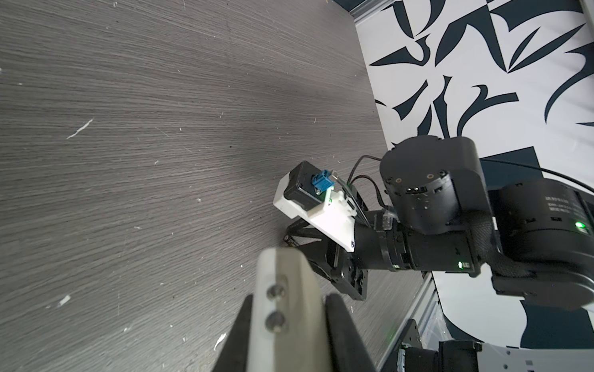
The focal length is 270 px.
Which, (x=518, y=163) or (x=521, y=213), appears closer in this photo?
(x=521, y=213)

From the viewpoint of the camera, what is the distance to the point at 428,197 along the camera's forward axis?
0.652ft

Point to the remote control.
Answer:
(283,327)

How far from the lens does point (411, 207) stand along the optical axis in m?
0.211

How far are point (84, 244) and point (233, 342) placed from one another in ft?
0.630

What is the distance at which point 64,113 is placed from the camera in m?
0.199

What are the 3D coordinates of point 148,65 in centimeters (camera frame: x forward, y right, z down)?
(25.5, -14.9, -11.3)

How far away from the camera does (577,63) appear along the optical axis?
0.538 meters

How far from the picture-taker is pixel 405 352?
0.523 m

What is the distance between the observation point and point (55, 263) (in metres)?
0.185

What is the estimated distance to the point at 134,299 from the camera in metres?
0.219

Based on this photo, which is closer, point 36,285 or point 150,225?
point 36,285

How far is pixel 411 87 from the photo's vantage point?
0.731m

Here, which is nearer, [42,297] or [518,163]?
[42,297]

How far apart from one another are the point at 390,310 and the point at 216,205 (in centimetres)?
42.6

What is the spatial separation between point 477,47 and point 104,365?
837 mm

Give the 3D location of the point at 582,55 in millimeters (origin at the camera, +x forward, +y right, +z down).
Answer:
(531, 578, -247)

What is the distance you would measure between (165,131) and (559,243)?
12.91 inches
